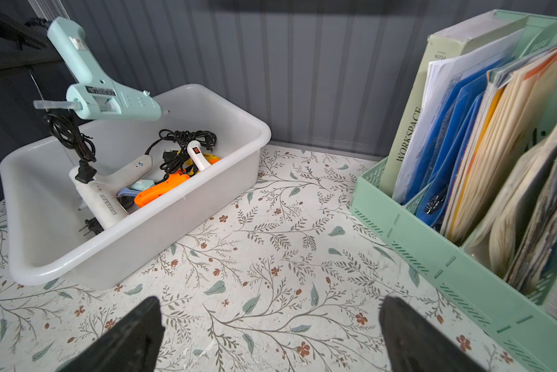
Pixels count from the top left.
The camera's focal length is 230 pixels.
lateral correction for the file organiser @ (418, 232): Right.
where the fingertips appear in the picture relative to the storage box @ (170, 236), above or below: Below.
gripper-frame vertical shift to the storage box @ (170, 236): Down by 0.174 m.
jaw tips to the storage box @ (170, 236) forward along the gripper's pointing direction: 0.249 m.
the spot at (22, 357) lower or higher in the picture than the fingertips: Lower.
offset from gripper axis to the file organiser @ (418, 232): Right by 0.206 m, down by 0.127 m.
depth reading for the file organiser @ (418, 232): 0.333 m.
